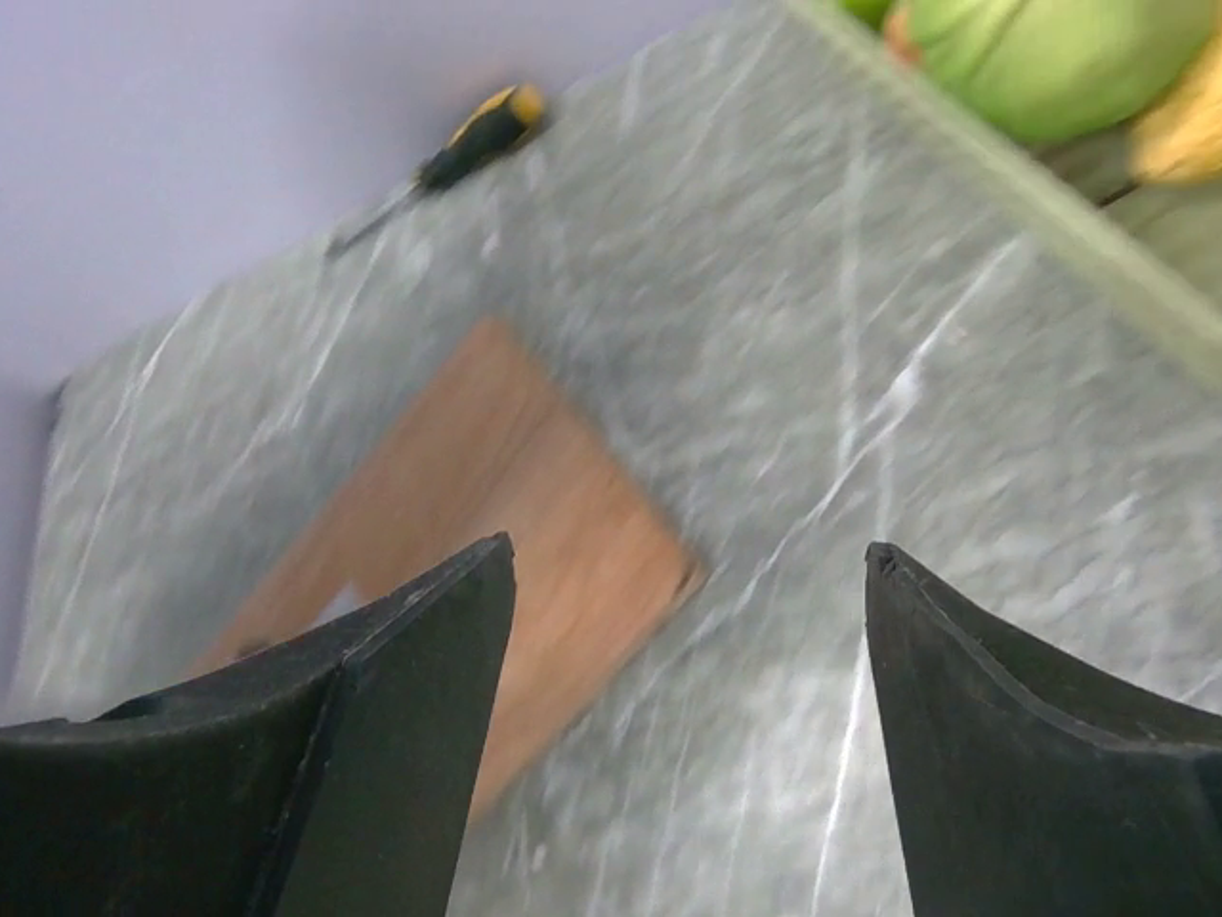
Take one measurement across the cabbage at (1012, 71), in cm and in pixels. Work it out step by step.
Actual size ≈ 8.4 cm
Edge pixels: (923, 71), (1180, 71)
Apparent size = 1180 - 923 = 257 px
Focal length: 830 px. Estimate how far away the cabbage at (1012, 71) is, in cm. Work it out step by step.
Depth = focal length * actual size / apparent size = 830 * 8.4 / 257 = 27.1 cm
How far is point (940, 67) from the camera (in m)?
0.286
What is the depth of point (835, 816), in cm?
33.7
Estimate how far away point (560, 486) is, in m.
0.435
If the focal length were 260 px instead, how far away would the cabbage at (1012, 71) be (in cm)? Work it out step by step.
Depth = focal length * actual size / apparent size = 260 * 8.4 / 257 = 8.5 cm
